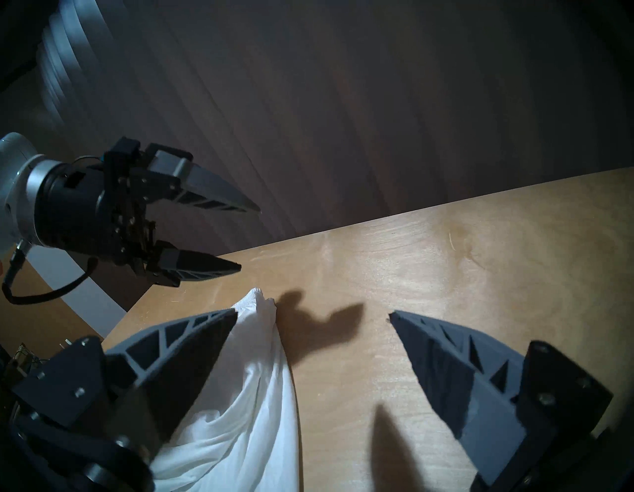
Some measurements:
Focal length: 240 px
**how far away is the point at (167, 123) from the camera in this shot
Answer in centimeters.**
107.7

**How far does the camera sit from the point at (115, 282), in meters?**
1.834

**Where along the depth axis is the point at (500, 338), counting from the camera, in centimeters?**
16.3

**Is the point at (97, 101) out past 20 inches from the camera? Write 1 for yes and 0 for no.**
1

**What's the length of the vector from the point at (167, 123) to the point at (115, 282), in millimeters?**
1529

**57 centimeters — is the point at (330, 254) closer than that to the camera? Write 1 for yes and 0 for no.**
1

